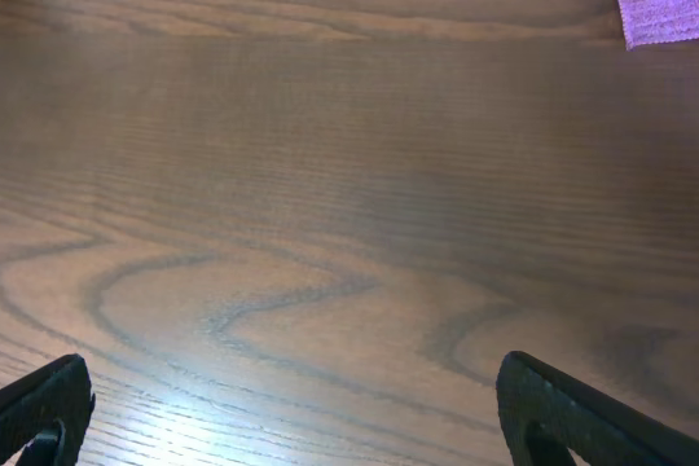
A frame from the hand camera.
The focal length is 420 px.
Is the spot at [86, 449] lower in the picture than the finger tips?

Yes.

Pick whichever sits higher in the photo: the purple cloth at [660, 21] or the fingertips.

In the photo, the purple cloth at [660, 21] appears higher than the fingertips.

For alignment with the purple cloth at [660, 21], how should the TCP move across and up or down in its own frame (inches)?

In the gripper's own frame, pointing the fingers straight at the purple cloth at [660, 21] calls for a shift of 9.0 inches right and 3.2 inches up.

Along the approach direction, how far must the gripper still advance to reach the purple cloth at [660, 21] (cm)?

Along the gripper's pointing direction, the purple cloth at [660, 21] lies ahead of the fingertips by 21.7 centimetres.

